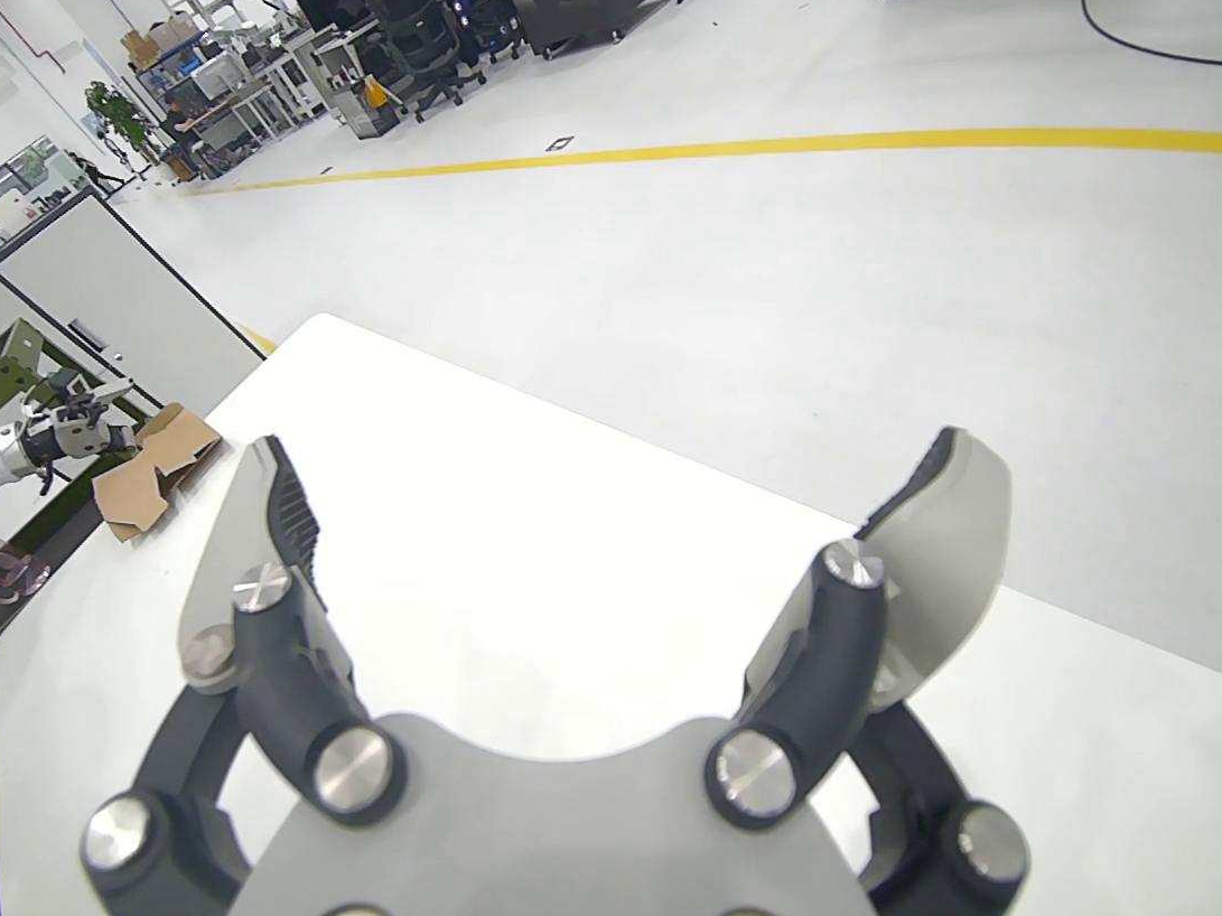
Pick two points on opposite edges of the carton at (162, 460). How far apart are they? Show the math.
Real size ≈ 14.8 cm
Edges: (107, 523), (200, 419)
Size in the image = √((200 − 107)² + (523 − 419)²) = 140 px
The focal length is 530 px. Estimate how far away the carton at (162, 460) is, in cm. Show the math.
Depth = focal length × real size ÷ size in the image = 530 × 14.8 ÷ 140 = 56.0 cm
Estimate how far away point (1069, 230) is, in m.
1.091
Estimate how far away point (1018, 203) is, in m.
1.197
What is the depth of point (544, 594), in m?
0.345
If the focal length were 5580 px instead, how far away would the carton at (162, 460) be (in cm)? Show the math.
Depth = focal length × real size ÷ size in the image = 5580 × 14.8 ÷ 140 = 589.9 cm
